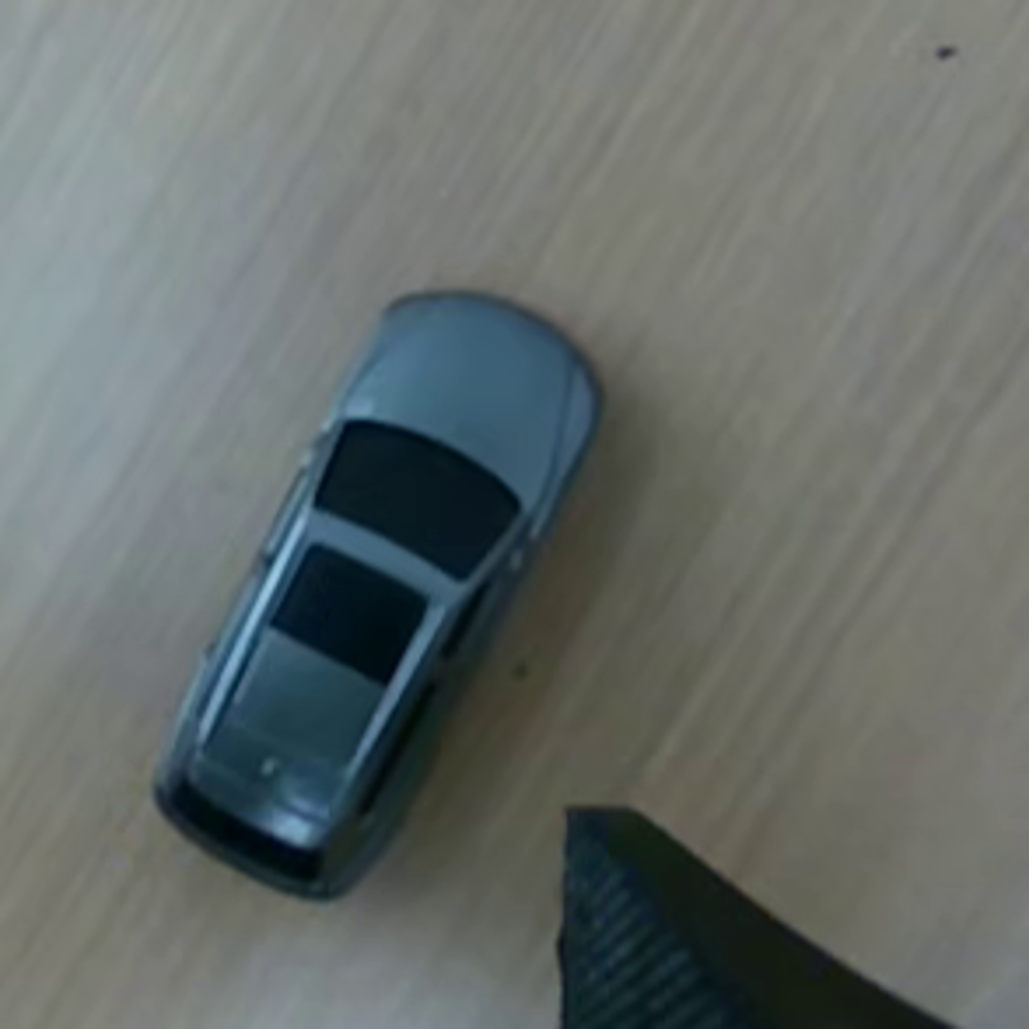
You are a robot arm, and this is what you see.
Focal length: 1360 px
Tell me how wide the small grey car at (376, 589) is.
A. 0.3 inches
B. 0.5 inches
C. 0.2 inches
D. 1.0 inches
D. 1.0 inches

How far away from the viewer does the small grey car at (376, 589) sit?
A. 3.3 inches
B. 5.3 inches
B. 5.3 inches

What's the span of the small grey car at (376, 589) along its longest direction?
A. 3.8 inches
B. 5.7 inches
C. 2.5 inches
C. 2.5 inches

